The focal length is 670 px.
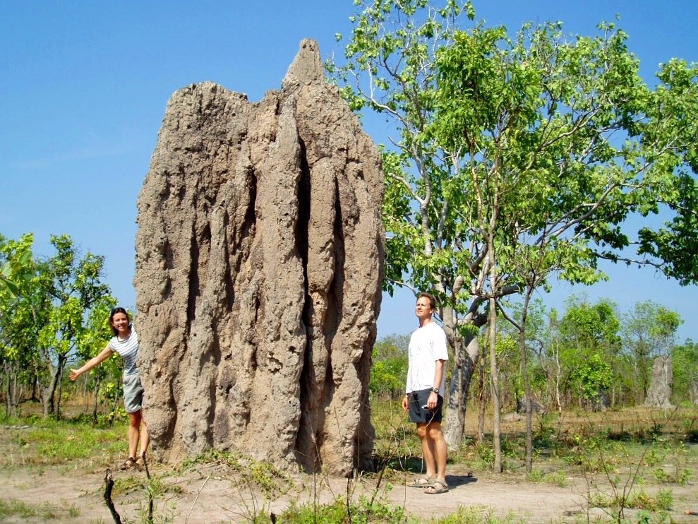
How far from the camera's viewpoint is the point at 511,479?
7093mm

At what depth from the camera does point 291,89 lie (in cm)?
710

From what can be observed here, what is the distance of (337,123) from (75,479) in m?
4.18

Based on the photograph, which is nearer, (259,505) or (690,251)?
(259,505)

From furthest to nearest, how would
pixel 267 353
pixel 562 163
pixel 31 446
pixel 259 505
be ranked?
pixel 562 163 > pixel 31 446 > pixel 267 353 > pixel 259 505

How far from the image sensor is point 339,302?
21.2 feet

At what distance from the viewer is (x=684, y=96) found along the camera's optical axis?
37.1 feet

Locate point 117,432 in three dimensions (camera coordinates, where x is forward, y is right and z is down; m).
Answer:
(9.85, -3.41, 2.51)

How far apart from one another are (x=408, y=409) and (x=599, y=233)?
6795mm

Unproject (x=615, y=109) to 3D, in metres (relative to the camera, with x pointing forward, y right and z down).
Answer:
(11.98, 4.76, -2.72)

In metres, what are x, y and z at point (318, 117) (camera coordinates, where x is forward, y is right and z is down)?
(6.68, -0.30, -1.44)

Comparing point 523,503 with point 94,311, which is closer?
point 523,503

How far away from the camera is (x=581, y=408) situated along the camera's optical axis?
2159cm

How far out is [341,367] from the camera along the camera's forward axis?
6.28 meters

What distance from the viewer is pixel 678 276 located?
12.4m

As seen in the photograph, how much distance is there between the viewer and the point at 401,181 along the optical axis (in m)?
12.2

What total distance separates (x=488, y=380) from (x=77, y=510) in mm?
14278

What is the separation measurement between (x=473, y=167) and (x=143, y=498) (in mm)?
4805

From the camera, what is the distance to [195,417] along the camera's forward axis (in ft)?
20.6

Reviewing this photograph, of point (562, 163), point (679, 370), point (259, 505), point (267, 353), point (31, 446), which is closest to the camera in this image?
point (259, 505)

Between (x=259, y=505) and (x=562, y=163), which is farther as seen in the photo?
(x=562, y=163)

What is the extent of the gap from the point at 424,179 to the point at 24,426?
8.20 m

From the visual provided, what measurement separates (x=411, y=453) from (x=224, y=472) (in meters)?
3.28
